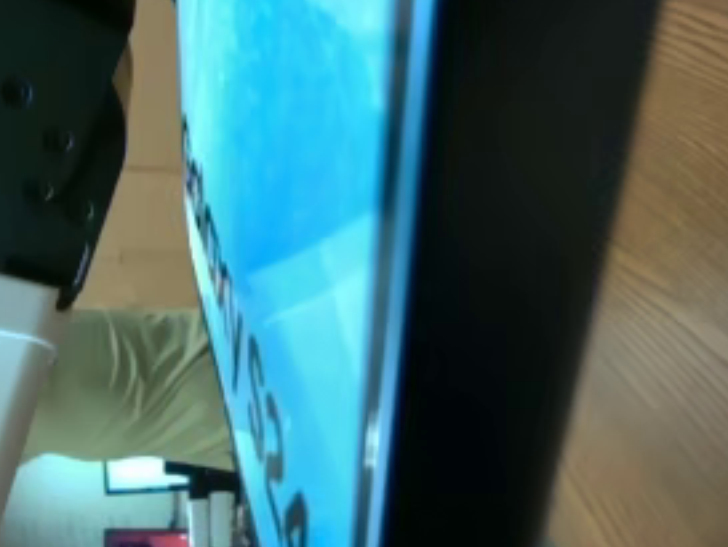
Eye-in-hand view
Query: Is the point at (33, 121) more remote from the camera than the point at (718, 369)?
Result: No.
Query: How far off is the point at (649, 270) from the point at (33, 121)?
Result: Looks like 442 millimeters.
Query: Does the point at (28, 161) appear closer to the camera than the point at (700, 268) in this picture?
Result: Yes.
Query: Give the depth of the point at (668, 102) relative to the camera.
Result: 542 millimeters or so.
Query: Does the gap between the lens and the point at (14, 428) exceed 620 millimeters?
Result: No.
Query: From this vantage point, how far off is the point at (649, 270)?
Result: Approximately 563 millimeters.
